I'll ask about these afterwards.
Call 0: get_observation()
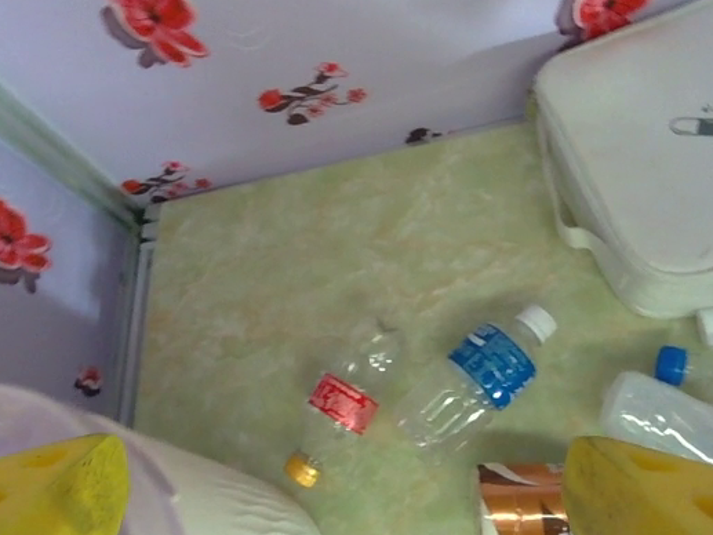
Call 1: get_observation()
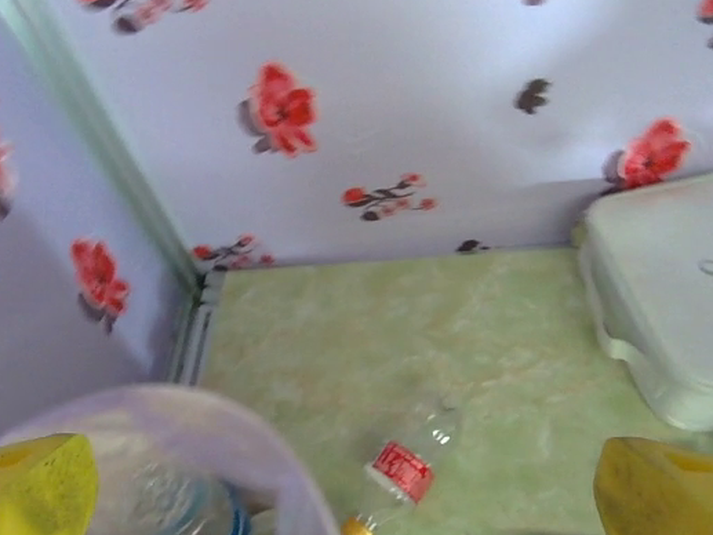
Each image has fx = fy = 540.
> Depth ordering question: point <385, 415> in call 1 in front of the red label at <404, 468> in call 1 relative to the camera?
no
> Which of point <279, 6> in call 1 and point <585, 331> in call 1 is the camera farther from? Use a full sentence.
As for point <279, 6> in call 1 and point <585, 331> in call 1, the farther away is point <585, 331> in call 1.
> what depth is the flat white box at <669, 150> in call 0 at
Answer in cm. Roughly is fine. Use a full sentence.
The range from the camera to the flat white box at <669, 150> in call 0 is 45 centimeters.
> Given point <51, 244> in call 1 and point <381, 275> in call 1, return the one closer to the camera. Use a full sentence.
Of point <381, 275> in call 1 and point <51, 244> in call 1, the one nearer the lens is point <51, 244> in call 1.
